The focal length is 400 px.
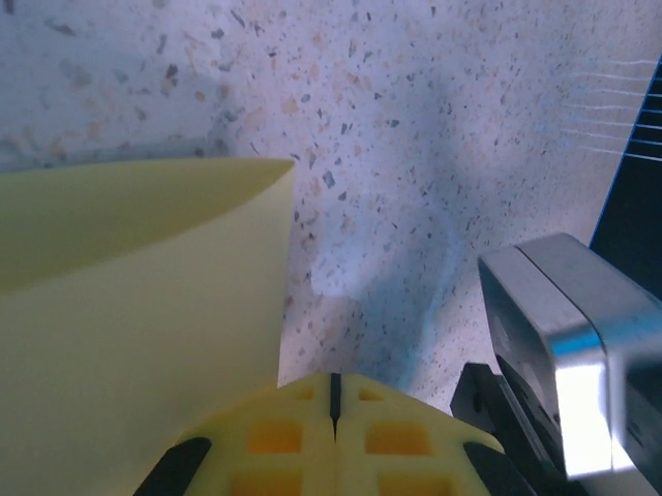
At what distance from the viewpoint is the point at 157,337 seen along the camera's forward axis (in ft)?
0.194

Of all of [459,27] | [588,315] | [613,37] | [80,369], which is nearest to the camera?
[80,369]

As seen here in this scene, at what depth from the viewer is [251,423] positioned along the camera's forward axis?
0.227 feet

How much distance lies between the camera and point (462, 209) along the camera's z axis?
16.5cm

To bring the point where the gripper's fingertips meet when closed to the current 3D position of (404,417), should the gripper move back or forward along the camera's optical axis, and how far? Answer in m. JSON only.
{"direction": "back", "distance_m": 0.023}

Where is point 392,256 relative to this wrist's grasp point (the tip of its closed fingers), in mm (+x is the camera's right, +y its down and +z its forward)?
(19, -31, 42)

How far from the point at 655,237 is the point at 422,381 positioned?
441 millimetres

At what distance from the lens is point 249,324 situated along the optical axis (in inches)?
2.80

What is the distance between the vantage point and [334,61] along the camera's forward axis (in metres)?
0.088

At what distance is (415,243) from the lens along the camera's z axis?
0.144m

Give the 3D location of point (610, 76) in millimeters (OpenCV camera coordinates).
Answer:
(202, -123, 287)

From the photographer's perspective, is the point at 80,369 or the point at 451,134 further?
the point at 451,134

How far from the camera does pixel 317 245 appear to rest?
0.104 metres

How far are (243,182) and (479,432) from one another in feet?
0.182

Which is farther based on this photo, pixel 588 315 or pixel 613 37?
pixel 613 37

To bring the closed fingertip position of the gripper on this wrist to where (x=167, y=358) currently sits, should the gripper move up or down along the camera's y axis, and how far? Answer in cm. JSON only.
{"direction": "up", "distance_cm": 1.7}

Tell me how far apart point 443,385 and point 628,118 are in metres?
0.357

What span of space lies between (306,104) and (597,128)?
31.3 cm

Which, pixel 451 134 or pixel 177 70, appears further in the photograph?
pixel 451 134

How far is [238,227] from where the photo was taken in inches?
2.46

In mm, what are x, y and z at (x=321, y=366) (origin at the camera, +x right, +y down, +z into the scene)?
(-3, 37, 124)

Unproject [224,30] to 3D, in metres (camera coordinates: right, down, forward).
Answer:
(-0.018, -0.037, 0.067)

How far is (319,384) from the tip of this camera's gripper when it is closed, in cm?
1.3

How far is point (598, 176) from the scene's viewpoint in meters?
0.381

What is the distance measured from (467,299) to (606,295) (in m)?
0.133

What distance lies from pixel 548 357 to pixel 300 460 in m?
0.051

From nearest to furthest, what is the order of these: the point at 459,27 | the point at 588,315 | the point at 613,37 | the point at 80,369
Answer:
the point at 80,369, the point at 588,315, the point at 459,27, the point at 613,37
